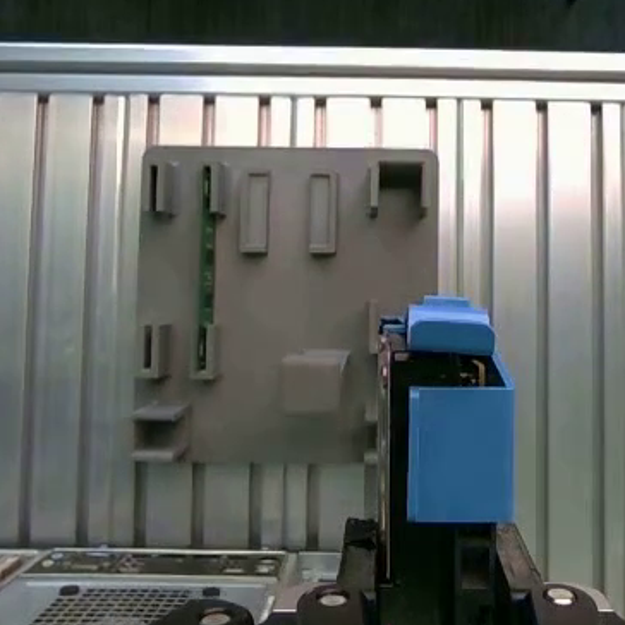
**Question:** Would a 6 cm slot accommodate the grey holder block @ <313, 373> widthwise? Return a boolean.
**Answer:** true

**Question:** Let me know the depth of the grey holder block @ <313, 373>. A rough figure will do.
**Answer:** 33 cm

